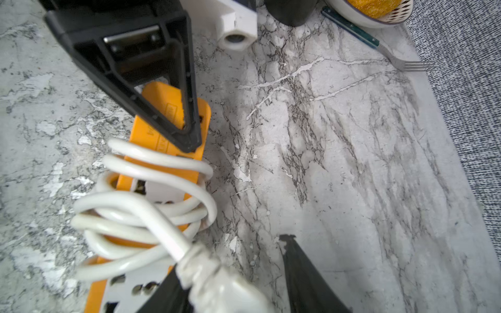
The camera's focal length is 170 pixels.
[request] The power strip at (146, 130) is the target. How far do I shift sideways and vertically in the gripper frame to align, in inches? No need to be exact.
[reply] 3 inches to the left and 2 inches up
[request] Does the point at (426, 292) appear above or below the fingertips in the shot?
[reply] below
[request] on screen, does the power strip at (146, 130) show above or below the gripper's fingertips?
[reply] above
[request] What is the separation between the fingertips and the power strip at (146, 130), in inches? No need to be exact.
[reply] 4 inches
